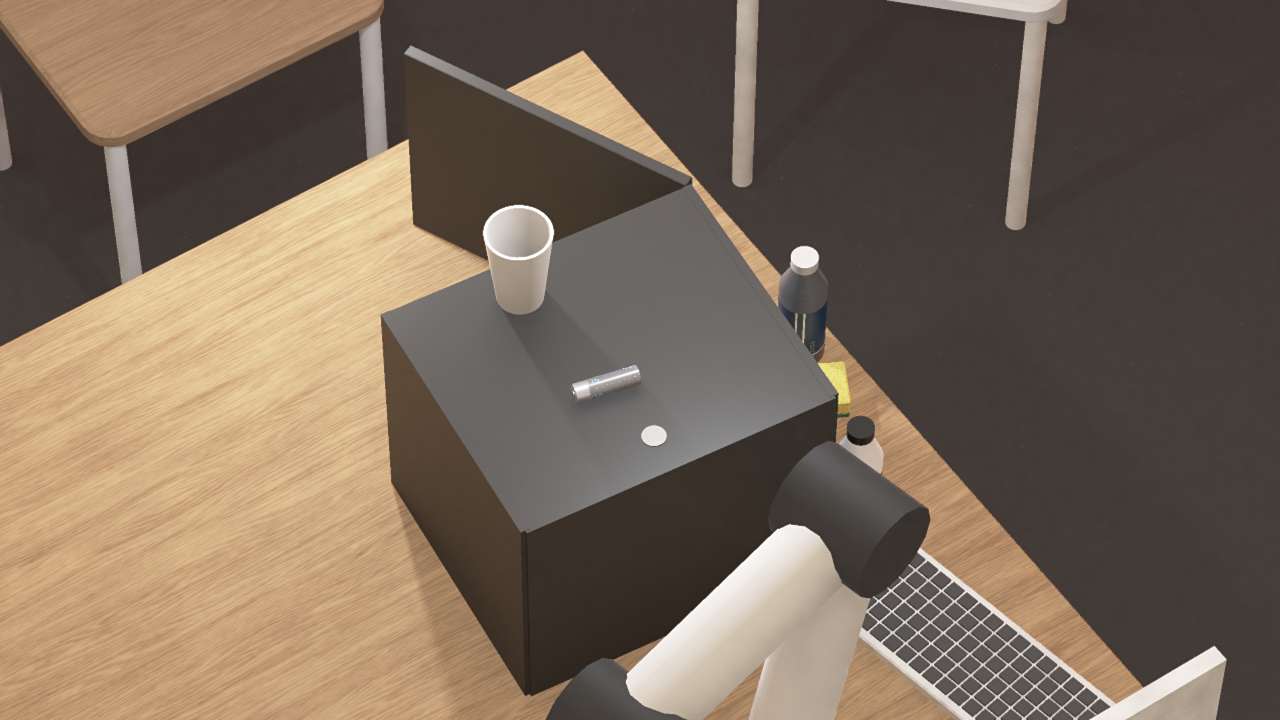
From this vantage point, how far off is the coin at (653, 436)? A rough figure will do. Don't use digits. Four hundred ninety-two centimetres.
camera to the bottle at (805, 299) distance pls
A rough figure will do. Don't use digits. Five hundred twenty-five centimetres.
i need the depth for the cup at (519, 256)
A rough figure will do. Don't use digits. Five hundred two centimetres.
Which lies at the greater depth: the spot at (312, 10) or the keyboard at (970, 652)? The spot at (312, 10).
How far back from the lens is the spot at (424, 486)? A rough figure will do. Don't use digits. Five hundred thirteen centimetres.
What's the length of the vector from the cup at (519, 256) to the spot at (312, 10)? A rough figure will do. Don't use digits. One hundred twenty-nine centimetres.
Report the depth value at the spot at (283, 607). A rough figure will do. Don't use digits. Five hundred fifteen centimetres.
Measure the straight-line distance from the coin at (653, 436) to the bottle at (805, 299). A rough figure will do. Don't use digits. Forty centimetres.
